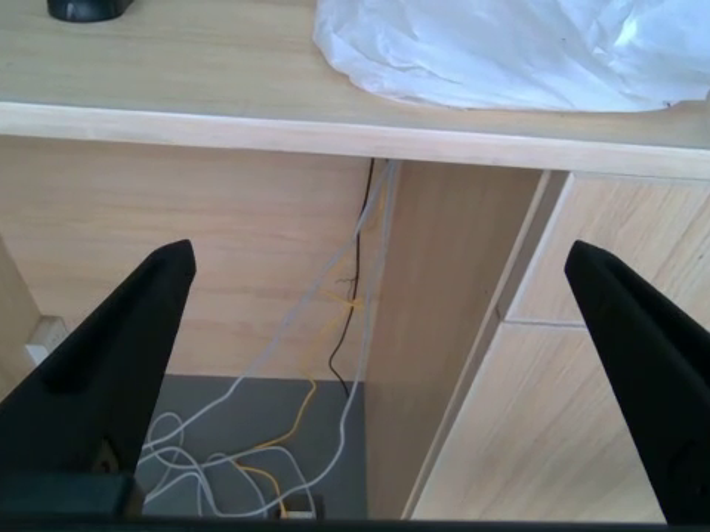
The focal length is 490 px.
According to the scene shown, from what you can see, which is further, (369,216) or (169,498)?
(169,498)

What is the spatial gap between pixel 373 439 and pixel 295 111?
88.1 centimetres

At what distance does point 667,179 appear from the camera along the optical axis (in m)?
0.28

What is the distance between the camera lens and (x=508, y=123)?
0.896 ft

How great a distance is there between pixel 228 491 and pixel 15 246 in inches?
26.61

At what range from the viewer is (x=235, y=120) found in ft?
0.82

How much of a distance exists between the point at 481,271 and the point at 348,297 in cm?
64.8

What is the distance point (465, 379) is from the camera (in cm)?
44.1

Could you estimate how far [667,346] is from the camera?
9.3 centimetres

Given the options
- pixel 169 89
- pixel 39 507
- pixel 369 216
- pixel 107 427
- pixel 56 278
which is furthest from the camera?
pixel 56 278

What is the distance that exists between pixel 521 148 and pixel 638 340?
181mm

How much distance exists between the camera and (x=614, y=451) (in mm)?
510

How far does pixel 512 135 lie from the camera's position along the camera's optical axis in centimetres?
26.1

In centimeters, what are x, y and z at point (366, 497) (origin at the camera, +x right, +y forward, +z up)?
(2.5, 108.0, -51.4)

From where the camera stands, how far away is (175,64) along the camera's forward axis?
302 mm

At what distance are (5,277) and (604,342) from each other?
1.12m

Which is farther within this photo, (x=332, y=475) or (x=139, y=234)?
(x=332, y=475)

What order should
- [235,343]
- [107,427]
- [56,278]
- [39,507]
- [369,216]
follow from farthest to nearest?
1. [235,343]
2. [56,278]
3. [369,216]
4. [107,427]
5. [39,507]

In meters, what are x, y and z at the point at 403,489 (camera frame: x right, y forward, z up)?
(0.069, 0.699, -0.321)

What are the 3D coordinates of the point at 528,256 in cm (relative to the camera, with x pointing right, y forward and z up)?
(11.7, 33.1, 0.7)

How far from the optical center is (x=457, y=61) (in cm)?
28.9

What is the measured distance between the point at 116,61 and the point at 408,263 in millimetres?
507
